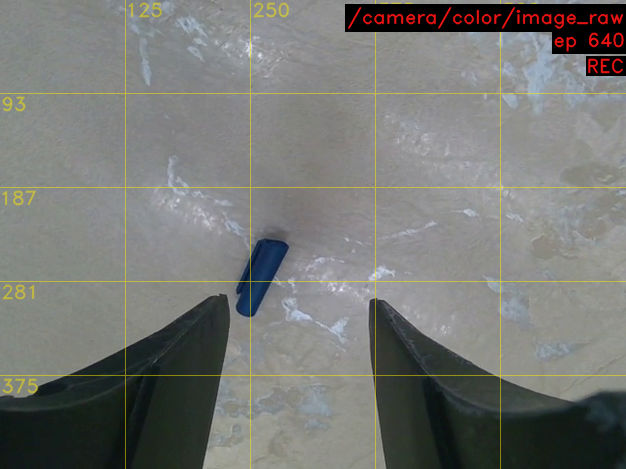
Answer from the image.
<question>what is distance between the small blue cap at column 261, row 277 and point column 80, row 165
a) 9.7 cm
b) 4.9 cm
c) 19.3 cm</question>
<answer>a</answer>
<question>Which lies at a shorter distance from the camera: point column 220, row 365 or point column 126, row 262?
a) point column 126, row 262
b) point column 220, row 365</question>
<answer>b</answer>
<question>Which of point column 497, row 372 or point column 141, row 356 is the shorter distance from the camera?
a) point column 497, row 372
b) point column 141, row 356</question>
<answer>b</answer>
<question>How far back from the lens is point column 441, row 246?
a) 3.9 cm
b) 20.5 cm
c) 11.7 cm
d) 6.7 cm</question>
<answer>b</answer>
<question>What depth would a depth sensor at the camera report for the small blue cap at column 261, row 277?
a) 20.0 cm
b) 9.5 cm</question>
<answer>a</answer>
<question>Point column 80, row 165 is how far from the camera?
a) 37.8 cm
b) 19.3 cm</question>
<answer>b</answer>
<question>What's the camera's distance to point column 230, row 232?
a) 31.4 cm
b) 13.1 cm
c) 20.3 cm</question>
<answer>c</answer>
